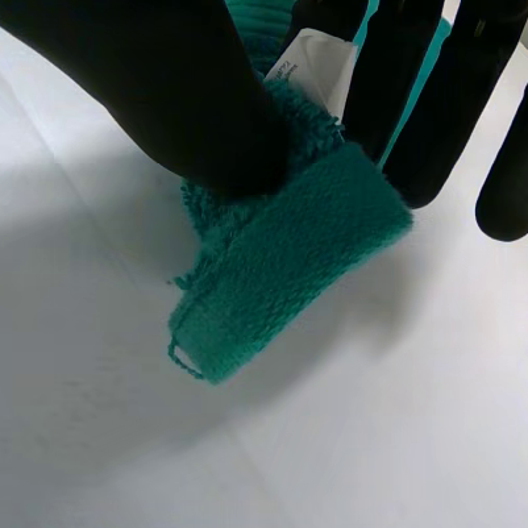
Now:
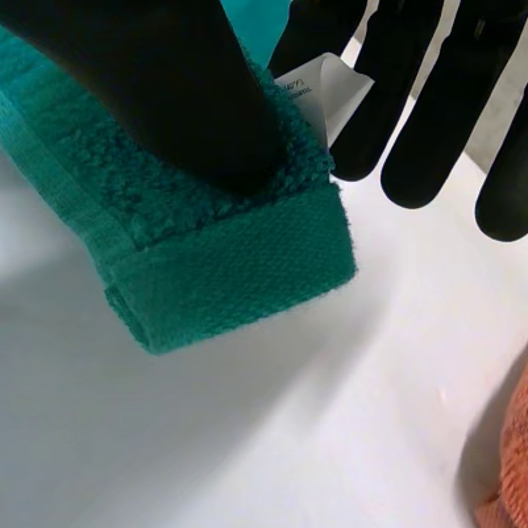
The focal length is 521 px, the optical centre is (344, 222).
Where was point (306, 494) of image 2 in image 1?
out of view
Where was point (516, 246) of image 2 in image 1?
out of view
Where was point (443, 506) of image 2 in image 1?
out of view
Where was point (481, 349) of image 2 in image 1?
out of view
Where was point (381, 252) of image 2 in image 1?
out of view
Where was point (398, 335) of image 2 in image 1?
out of view
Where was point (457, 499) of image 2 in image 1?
out of view
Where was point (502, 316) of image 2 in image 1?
out of view
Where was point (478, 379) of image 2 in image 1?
out of view
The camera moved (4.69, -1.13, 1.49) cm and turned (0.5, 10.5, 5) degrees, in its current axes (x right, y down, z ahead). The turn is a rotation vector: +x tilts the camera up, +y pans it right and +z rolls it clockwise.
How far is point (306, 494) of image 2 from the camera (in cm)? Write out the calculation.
In image 1: out of view, so can't triangulate
Depth by eye ≈ 15.9 cm
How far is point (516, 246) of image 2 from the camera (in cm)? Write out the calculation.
In image 1: out of view, so can't triangulate
Depth by eye ≈ 46.4 cm
